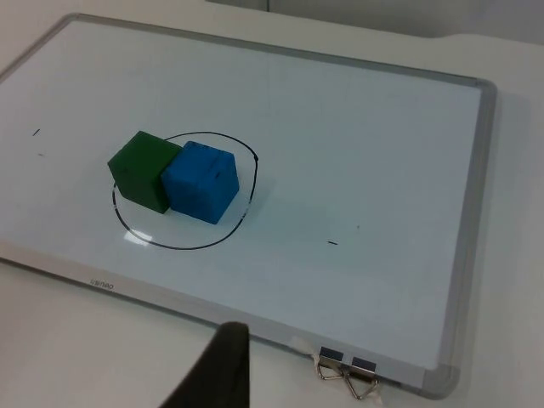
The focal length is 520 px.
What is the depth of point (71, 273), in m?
0.47
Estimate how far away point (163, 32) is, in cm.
71.5
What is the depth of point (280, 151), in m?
0.55
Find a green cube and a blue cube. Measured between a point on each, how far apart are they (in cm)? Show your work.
Green cube: at (138, 165), depth ≈ 47.7 cm
Blue cube: at (201, 184), depth ≈ 45.6 cm
Gap across the image ≈ 6.2 cm
Depth gap = 47.7 - 45.6 = 2.1 cm
Total distance = √(gap across the image² + depth gap²) = √(6.2² + 2.1²) = 6.5 cm
